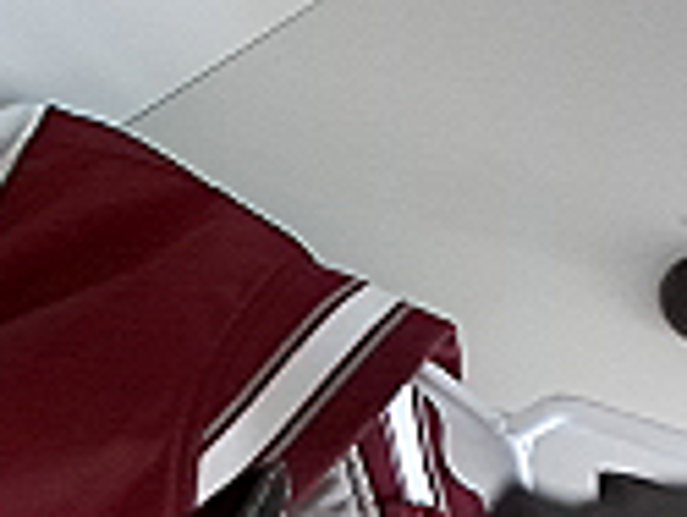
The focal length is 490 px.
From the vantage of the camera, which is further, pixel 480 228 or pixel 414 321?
pixel 480 228

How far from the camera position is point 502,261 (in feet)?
0.751

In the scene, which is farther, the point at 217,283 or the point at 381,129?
the point at 381,129

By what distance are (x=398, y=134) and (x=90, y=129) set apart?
0.472 ft

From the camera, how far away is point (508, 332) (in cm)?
21.9

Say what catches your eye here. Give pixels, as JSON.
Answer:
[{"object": "thin white hanger", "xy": [497, 431]}]

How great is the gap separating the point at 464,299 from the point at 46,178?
0.192 metres

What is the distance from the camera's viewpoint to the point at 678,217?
21.8 cm

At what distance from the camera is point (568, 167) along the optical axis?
9.12 inches

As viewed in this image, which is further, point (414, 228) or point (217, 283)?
point (414, 228)

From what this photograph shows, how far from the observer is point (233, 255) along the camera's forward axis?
0.587ft

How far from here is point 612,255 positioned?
0.220 meters

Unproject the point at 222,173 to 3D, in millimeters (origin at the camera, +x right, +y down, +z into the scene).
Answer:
(-65, -46, 267)

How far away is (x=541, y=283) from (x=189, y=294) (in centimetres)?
15.2

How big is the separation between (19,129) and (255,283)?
0.139 meters

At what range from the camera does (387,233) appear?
24.1 cm

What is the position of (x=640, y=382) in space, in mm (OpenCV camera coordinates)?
(124, 52, 203)

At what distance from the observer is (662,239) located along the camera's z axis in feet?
0.713
